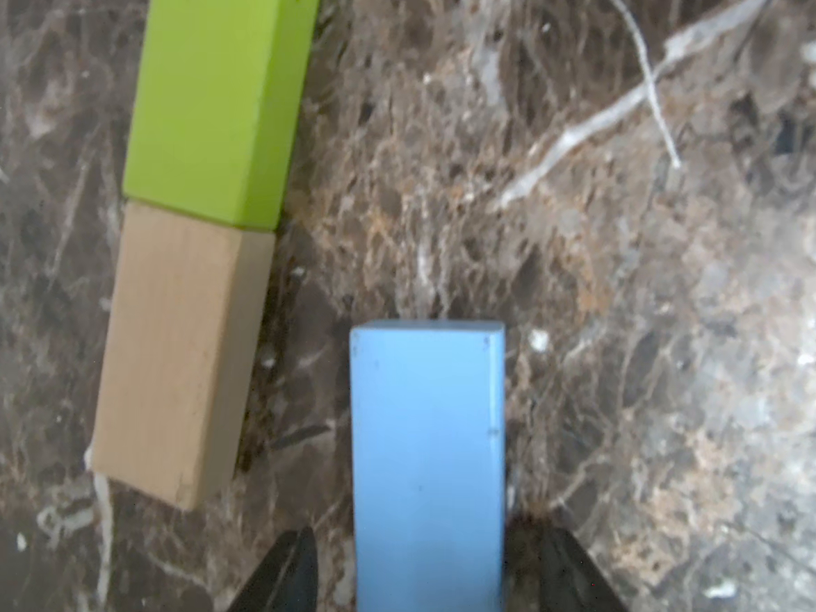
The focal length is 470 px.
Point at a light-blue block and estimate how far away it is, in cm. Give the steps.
Position in the image: (427, 370)
Edge pixels: (354, 496), (503, 496)
Apparent size = 503 - 354 = 149 px
True size ~ 2.9 cm
Depth = focal length * true size / apparent size = 470 * 2.9 / 149 = 9.1 cm
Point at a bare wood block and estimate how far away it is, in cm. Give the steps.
Position in the image: (190, 275)
Edge pixels: (155, 496), (201, 220)
Apparent size = sqrt((201 - 155)**2 + (496 - 220)**2) = 280 px
True size ~ 5.8 cm
Depth = focal length * true size / apparent size = 470 * 5.8 / 280 = 9.7 cm
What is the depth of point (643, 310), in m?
0.09
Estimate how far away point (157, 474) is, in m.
0.10
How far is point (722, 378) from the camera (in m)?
0.09
